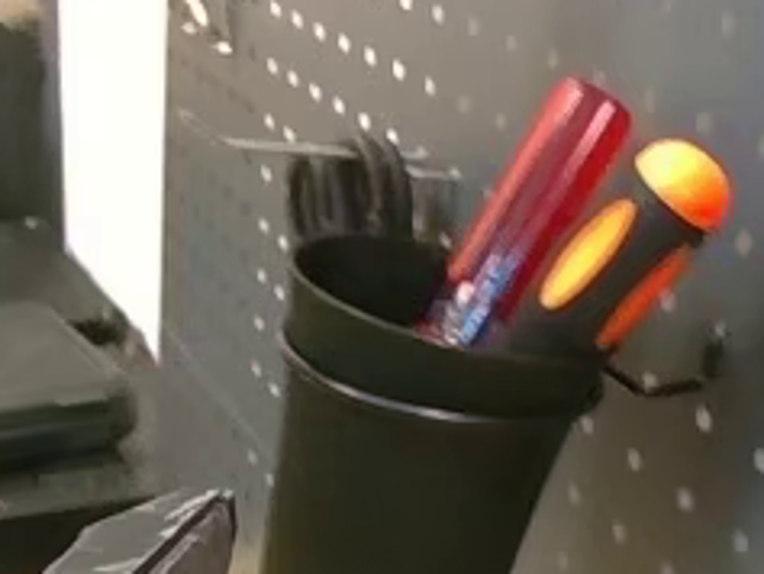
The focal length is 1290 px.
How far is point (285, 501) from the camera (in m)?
0.324
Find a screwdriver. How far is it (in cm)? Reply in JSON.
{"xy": [639, 240], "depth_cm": 28.0}
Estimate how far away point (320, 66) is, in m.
0.519
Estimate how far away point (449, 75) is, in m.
0.432
